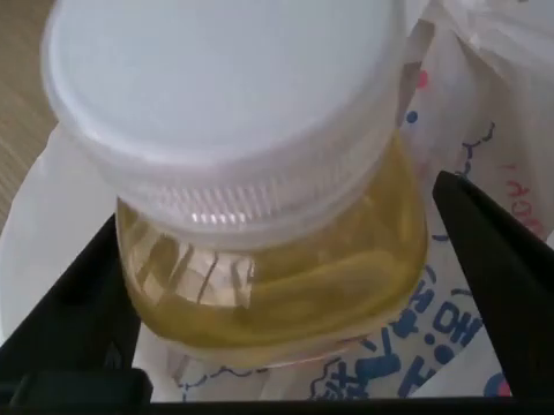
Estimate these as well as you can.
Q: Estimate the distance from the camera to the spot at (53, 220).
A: about 5.3 inches
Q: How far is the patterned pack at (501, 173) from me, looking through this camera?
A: about 7.9 inches
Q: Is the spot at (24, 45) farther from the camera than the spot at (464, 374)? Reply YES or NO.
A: YES
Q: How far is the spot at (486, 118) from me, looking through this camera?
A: about 8.2 inches
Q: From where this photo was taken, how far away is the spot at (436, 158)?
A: about 8.2 inches
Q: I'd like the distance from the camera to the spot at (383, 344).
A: about 6.8 inches
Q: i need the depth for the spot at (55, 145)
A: about 5.8 inches
